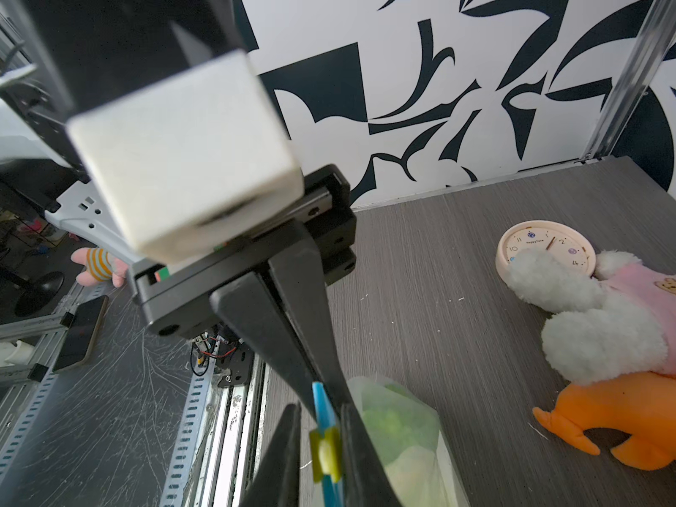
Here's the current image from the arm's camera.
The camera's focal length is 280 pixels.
What's the lateral misalignment of the yellow slider at (x=326, y=452) relative to the jaws? Answer in a sentence.
The left-right offset of the yellow slider at (x=326, y=452) with respect to the end effector is 0.001m to the left.

How much higher or lower than the tool line is the yellow slider at (x=326, y=452), as seen by the wrist camera? Answer in a sentence.
Measured in the wrist cam image, the yellow slider at (x=326, y=452)'s vertical distance from the end effector's aim line is 0.004m down.

